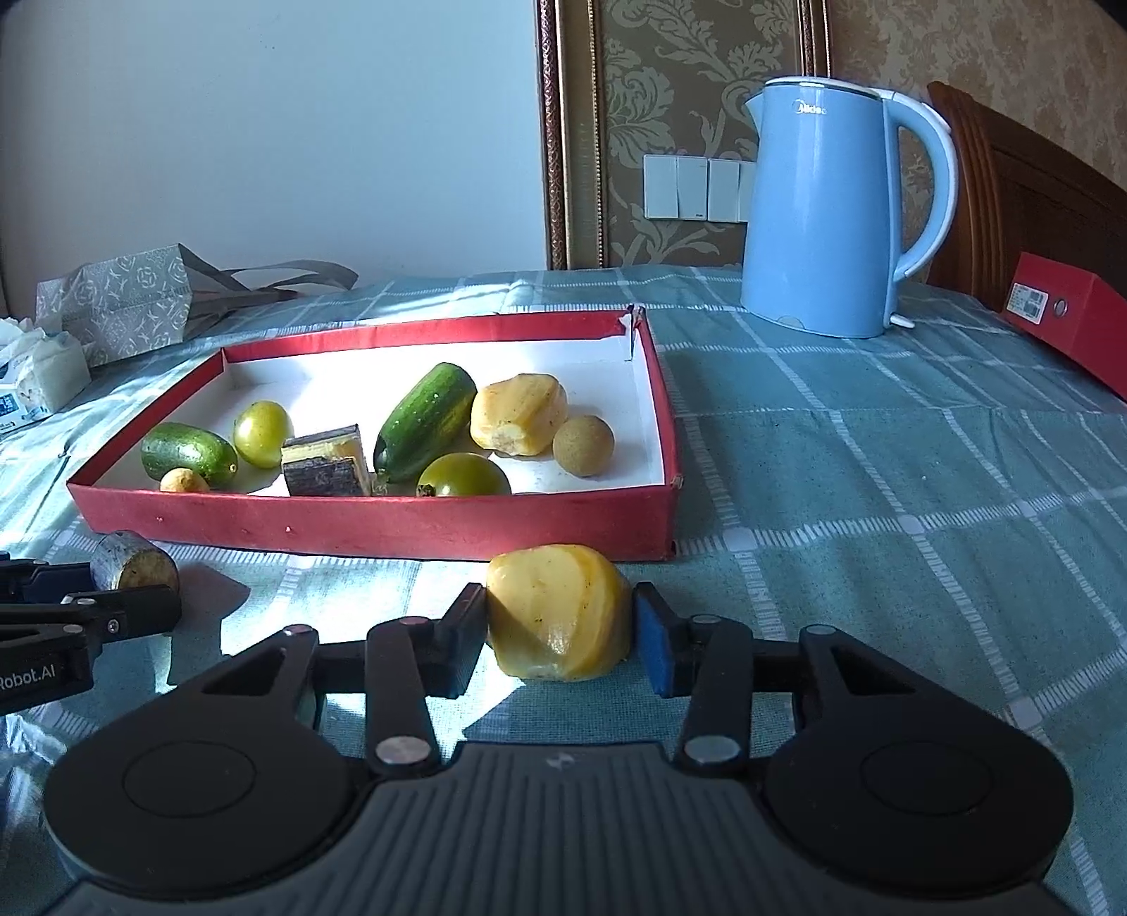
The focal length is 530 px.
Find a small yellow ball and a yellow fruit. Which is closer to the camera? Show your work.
Small yellow ball: pixel (184, 481), depth ≈ 20.1 cm
Yellow fruit: pixel (557, 611), depth ≈ 12.1 cm
Depths: 12.1 < 20.1
Closer: yellow fruit
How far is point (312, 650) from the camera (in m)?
0.077
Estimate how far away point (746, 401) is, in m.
0.302
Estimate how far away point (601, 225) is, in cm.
64.6
